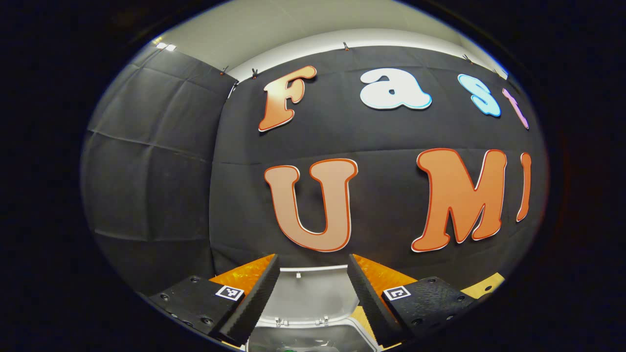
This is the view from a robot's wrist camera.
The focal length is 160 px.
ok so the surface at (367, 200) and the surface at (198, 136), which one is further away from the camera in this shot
The surface at (198, 136).
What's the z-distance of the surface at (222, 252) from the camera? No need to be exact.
Approximately 562 millimeters.
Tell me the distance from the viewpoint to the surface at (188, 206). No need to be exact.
Approximately 504 millimeters.
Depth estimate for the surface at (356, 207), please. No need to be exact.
Approximately 424 millimeters.
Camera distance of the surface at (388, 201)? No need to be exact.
Approximately 386 millimeters.
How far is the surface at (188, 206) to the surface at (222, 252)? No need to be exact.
Approximately 284 millimeters.
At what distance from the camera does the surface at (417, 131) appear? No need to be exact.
Approximately 366 millimeters.
